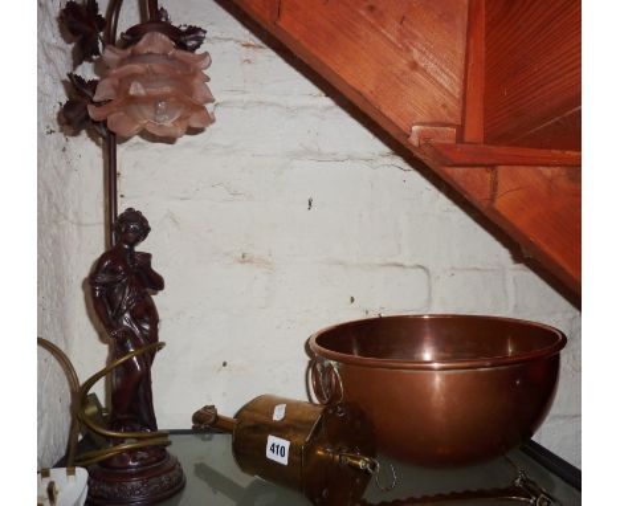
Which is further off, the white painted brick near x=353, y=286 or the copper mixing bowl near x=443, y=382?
I think the white painted brick.
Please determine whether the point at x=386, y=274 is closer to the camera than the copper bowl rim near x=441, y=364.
no
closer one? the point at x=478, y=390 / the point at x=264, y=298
Looks like the point at x=478, y=390.
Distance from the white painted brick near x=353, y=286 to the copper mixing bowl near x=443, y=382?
Close to 1.3 feet.
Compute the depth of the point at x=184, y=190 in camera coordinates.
Roughly 4.1 feet from the viewpoint.
